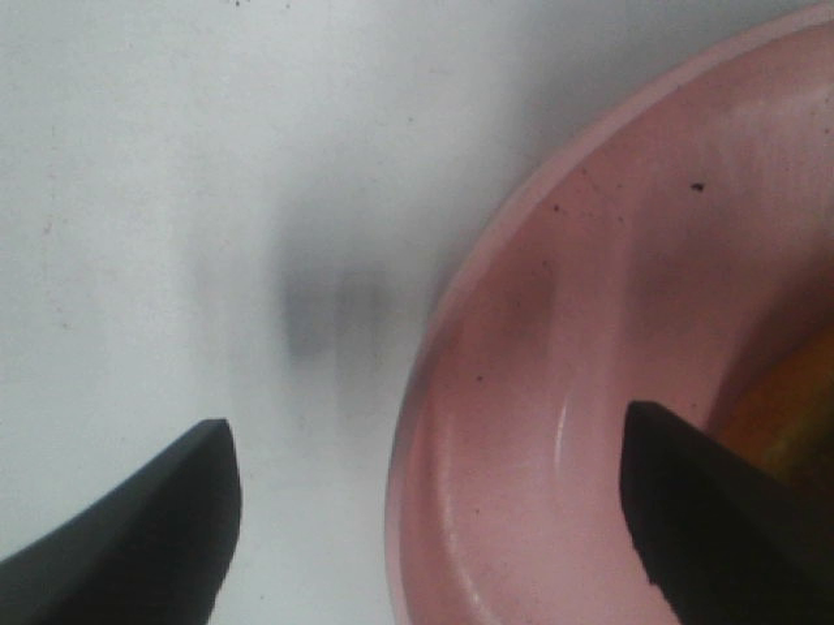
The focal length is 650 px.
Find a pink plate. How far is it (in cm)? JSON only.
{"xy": [547, 429], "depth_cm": 16.0}
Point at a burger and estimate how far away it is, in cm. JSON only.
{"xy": [798, 397], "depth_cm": 14.5}
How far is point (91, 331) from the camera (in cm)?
14.0
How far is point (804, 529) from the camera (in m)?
0.084
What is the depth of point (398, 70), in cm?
13.1
